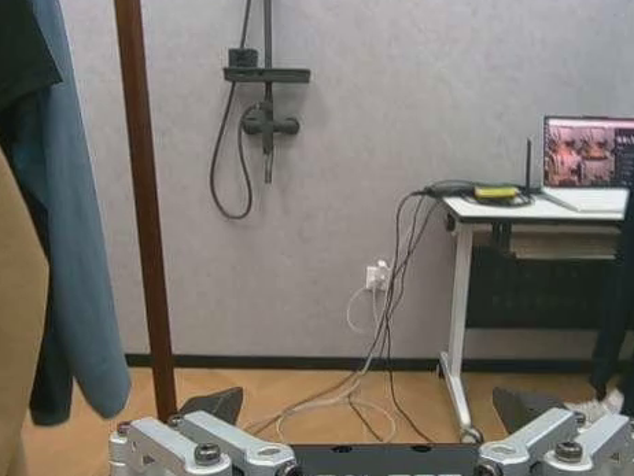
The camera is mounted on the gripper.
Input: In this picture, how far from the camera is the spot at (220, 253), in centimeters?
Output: 204.4
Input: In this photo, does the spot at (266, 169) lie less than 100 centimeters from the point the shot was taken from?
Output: no
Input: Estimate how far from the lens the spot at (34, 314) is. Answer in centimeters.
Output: 58.0
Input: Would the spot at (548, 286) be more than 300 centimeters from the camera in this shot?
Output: no
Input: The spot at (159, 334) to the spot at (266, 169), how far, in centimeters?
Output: 79.3
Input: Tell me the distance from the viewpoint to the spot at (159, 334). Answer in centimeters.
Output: 126.3
